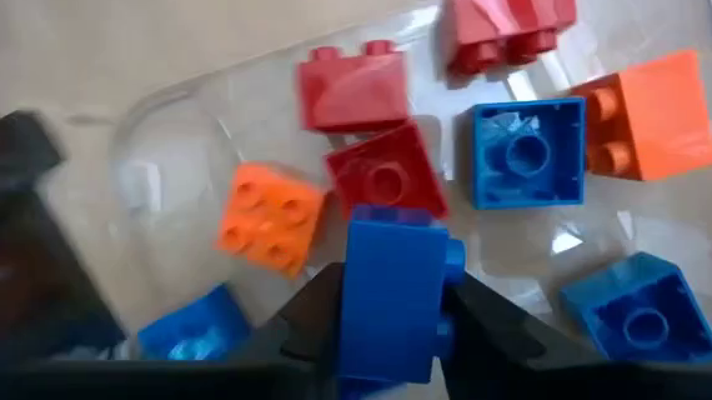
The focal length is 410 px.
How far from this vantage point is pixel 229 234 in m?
0.139

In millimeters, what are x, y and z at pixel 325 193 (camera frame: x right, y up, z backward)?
(-10, 2, -138)

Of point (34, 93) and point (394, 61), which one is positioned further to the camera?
point (34, 93)

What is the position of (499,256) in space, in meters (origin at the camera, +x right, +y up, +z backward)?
(0.054, -0.022, -0.153)

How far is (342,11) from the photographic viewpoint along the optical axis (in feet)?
0.485

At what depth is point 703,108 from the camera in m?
0.110

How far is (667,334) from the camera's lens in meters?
0.124

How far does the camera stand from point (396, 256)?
79 millimetres

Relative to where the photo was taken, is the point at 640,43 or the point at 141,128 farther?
the point at 141,128

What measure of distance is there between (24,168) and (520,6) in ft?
0.640

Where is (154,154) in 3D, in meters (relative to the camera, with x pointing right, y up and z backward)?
(-0.082, 0.018, -0.162)

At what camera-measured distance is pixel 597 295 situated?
0.435 ft

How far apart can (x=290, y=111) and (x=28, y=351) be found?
157mm

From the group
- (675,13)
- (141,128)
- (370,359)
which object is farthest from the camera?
(141,128)

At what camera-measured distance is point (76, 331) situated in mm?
174

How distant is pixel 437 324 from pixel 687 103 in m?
0.094

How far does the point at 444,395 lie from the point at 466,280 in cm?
9.5

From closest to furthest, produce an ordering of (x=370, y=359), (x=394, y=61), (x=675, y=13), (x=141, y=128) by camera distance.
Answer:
(x=370, y=359) < (x=394, y=61) < (x=675, y=13) < (x=141, y=128)

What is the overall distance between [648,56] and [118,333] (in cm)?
23.3

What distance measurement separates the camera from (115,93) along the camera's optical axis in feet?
0.528

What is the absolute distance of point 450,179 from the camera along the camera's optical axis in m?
0.151

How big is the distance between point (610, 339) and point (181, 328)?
147 mm
